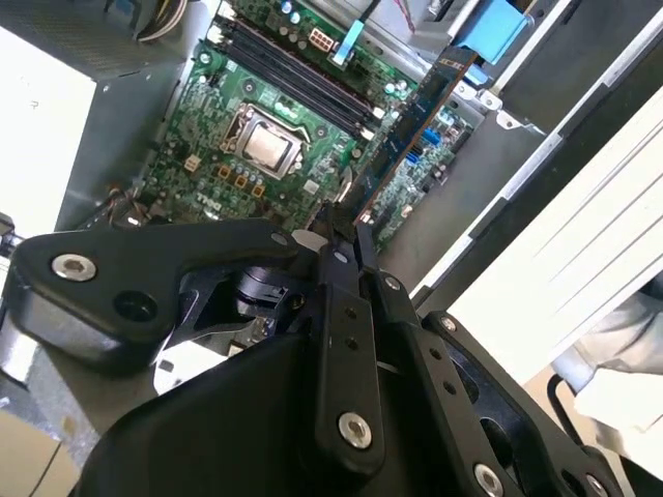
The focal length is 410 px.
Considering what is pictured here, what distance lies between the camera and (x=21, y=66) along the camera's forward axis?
0.23 m

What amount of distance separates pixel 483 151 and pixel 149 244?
320 millimetres

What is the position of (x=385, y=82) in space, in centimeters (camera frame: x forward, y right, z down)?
(35.9, 4.9, -14.6)

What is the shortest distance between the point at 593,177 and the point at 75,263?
468 mm

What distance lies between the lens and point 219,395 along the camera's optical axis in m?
0.07

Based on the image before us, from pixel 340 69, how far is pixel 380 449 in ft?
1.13

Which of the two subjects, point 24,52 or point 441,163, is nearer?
point 24,52

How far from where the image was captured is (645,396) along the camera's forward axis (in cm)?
69.4

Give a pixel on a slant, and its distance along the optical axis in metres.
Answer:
[414,124], 0.151 metres

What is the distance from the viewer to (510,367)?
0.54 m

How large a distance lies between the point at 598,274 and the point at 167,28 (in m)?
0.52

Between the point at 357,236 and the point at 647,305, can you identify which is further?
the point at 647,305

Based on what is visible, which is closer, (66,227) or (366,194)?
(366,194)

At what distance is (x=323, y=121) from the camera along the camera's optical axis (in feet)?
1.24

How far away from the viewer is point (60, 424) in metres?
0.06

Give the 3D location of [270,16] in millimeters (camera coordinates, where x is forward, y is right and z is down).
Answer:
(332, -48, -189)

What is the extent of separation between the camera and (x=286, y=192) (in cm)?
41.3

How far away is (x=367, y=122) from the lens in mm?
367
